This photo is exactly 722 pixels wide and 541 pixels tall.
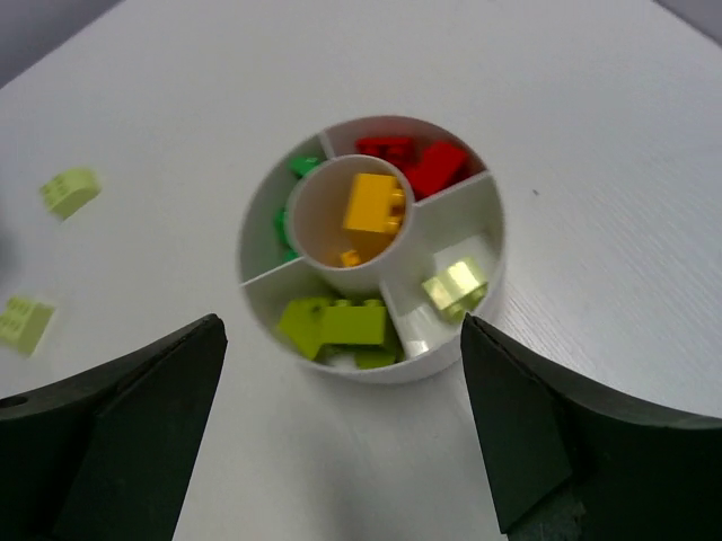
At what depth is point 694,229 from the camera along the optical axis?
27.8cm

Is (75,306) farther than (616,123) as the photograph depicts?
Yes

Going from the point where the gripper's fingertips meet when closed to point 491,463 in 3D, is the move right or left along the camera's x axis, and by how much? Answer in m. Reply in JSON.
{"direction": "right", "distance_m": 0.041}

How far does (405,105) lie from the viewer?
369 millimetres

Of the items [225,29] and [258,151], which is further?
[225,29]

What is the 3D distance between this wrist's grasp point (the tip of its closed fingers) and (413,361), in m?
0.07

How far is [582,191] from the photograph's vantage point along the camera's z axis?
0.30 metres

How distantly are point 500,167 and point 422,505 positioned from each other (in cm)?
23.9

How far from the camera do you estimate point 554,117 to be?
0.33 metres

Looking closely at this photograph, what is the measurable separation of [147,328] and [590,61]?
16.25 inches

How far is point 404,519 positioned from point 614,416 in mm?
237

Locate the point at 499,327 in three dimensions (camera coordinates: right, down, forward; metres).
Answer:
(0.091, 0.033, 0.291)

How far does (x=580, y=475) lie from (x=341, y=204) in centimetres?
18.8

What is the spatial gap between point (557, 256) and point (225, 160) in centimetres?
29.3

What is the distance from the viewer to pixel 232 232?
374 millimetres

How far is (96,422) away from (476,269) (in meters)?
0.21

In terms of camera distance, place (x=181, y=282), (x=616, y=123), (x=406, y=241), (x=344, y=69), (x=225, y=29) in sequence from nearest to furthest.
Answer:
(x=406, y=241)
(x=616, y=123)
(x=181, y=282)
(x=344, y=69)
(x=225, y=29)

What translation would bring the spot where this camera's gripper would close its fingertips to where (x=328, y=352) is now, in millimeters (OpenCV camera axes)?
(-12, 25, 94)

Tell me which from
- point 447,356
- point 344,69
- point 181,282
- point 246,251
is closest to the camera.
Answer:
point 447,356

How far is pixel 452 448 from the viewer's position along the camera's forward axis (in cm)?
27.5

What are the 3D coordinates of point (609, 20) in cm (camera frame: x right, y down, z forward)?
(19.5, -20.2, 34.3)

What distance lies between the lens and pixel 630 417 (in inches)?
2.70

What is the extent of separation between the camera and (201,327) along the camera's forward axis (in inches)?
5.14

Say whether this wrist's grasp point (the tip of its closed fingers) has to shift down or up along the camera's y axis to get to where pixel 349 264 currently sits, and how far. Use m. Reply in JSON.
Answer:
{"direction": "up", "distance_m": 0.024}

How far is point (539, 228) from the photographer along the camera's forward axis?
0.30 m

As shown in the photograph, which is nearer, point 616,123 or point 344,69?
point 616,123

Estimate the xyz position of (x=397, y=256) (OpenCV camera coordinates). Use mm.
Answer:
(17, -10, 208)
